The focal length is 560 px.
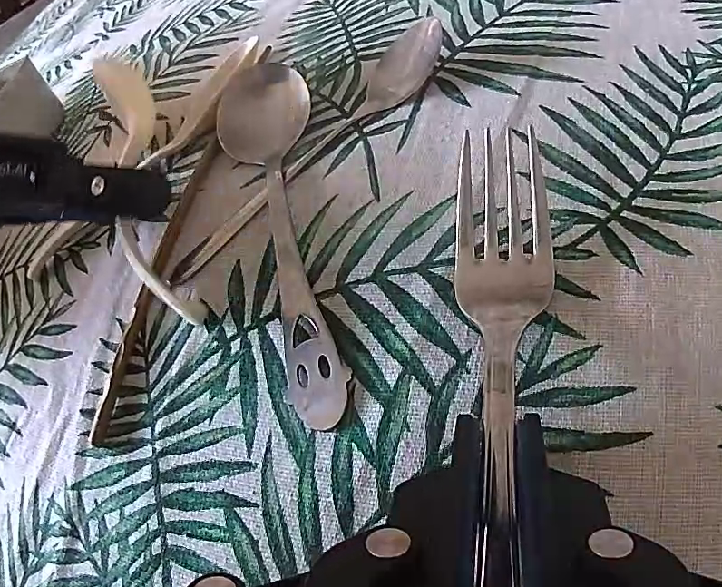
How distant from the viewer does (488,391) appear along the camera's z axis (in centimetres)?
12.7

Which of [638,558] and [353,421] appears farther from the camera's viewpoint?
[353,421]

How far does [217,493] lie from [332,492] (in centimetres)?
3.6

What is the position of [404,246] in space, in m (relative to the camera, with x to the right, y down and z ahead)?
(0.013, -0.014, 0.169)

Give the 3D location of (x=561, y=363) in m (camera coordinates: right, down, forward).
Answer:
(0.049, 0.018, 0.132)

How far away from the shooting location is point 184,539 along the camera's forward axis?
143 mm

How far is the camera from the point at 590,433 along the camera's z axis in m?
0.120

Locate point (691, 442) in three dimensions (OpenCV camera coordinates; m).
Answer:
(0.074, 0.035, 0.109)

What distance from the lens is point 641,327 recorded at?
0.420ft

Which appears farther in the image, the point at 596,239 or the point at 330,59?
the point at 330,59

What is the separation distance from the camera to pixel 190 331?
0.184 metres

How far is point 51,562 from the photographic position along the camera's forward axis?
0.155m

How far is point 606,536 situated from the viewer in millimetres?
75

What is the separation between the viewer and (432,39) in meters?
0.203

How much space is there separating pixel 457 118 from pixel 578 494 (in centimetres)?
14.5

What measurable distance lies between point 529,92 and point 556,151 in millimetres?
35

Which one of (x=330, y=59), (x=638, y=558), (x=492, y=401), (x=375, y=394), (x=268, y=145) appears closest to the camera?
(x=638, y=558)

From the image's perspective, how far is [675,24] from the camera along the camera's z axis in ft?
0.618

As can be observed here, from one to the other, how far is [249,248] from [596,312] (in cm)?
11.8

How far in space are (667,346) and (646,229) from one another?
1.48 inches

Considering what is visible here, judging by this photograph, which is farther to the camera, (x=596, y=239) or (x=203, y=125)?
(x=203, y=125)

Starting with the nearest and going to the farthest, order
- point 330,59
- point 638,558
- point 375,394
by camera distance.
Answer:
point 638,558 < point 375,394 < point 330,59
